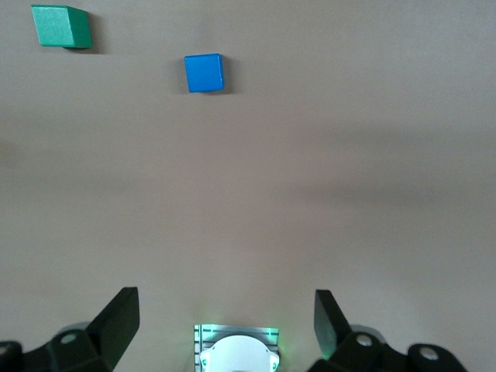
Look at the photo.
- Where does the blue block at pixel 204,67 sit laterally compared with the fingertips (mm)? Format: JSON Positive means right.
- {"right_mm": -51}
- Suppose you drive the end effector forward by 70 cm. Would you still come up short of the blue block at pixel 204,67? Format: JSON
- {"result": false}
